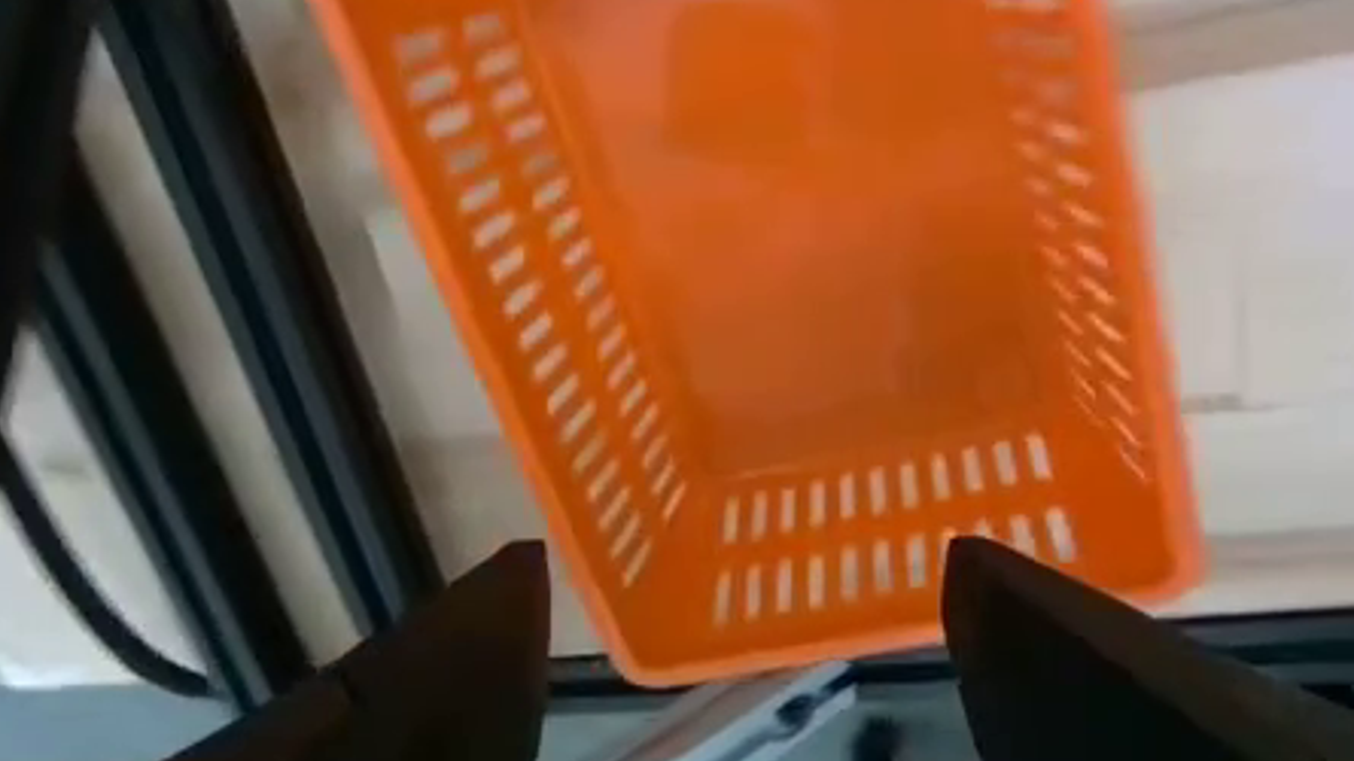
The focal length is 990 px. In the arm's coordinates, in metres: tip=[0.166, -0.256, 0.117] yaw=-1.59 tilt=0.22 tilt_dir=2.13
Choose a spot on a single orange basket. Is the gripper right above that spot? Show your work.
Single orange basket: pixel (768, 257)
Where the gripper would land: (808, 238)
Error right in the image ≈ -0.009 m
Error up in the image ≈ -0.005 m
Image right, in the arm's axes = (cos(yaw), sin(yaw)) = (cos(-1.59), sin(-1.59)) = (-0.019, -1.000)
Image up, in the arm's axes = (-sin(yaw), cos(yaw)) = (1.000, -0.019)
Move = error right · image right + error up · image up = -0.009 · (-0.019, -1.000) + (-0.005) · (1.000, -0.019) = (-0.005, 0.009) m
Target = tip + move = (0.166, -0.256) + (-0.005, 0.009) = (0.161, -0.247) m
Length of the move = √((-0.005)² + 0.009²) = 0.010 m
Lined up (within 0.02 m)? 0.010 < 0.02, so yes
